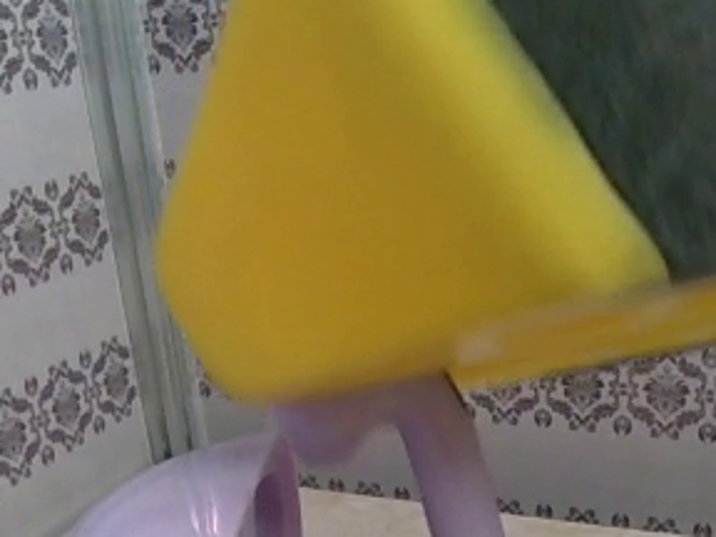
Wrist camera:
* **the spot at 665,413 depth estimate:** 67.4 cm
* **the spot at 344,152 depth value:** 6.3 cm
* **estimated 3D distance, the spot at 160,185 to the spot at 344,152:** 75.8 cm
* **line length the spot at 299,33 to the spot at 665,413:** 65.9 cm
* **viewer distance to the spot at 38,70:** 73.5 cm
